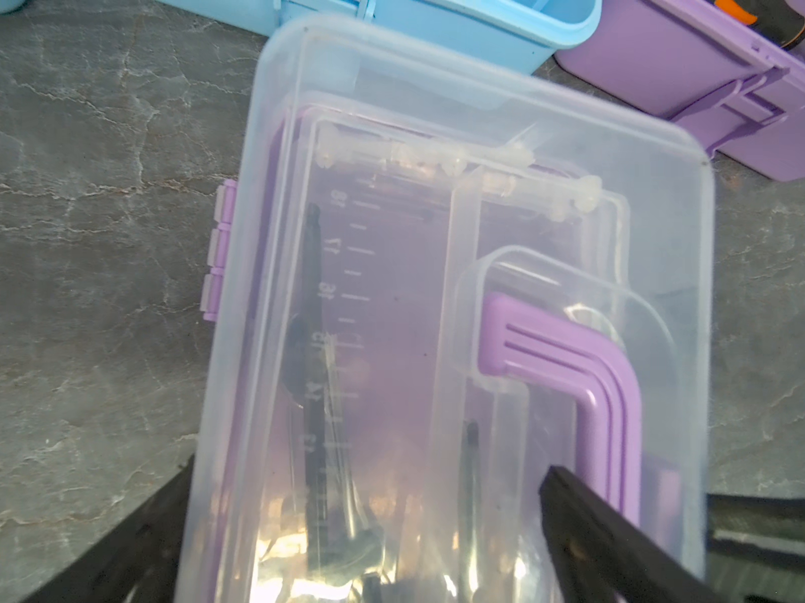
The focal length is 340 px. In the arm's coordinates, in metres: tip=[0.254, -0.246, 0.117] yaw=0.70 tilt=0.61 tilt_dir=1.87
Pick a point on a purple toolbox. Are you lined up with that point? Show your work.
Purple toolbox: at (670, 53)
Going straight down, the gripper lands at: (314, 406)
Gap right in the picture ≈ 0.211 m
Gap up in the picture ≈ 0.202 m
Picture right, in the arm's axes = (cos(yaw), sin(yaw)) = (cos(0.70), sin(0.70)) = (0.765, 0.644)
Picture up, in the arm's axes = (-sin(yaw), cos(yaw)) = (-0.644, 0.765)
Move = gap right * picture right + gap up * picture up = 0.211 * (0.765, 0.644) + 0.202 * (-0.644, 0.765) = (0.031, 0.290) m
New position = tip + move = (0.254, -0.246) + (0.031, 0.290) = (0.285, 0.044) m
Length of the move = sqrt(0.031^2 + 0.290^2) = 0.292 m
Lined up (within 0.02 m)? 0.292 >= 0.02, so no
